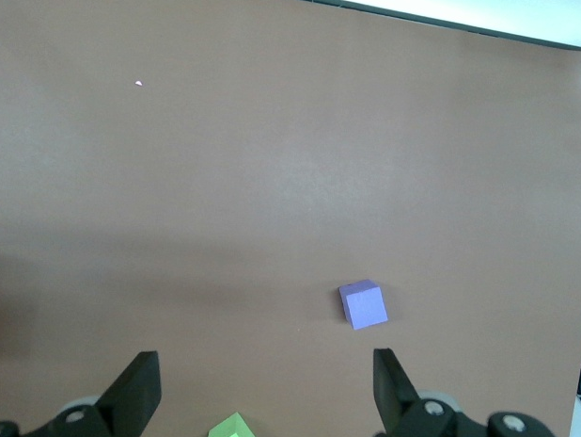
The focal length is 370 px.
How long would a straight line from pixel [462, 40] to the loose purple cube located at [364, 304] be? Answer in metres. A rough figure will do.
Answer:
0.49 metres
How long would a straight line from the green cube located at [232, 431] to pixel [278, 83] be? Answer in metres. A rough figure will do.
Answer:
0.59 metres
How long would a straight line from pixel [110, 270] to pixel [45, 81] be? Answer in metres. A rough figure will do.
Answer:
0.33 metres
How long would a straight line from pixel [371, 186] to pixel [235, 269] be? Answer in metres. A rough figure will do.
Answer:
0.28 metres
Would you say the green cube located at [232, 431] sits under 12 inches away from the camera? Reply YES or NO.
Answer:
NO
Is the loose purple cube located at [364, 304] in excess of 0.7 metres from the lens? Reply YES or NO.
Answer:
NO
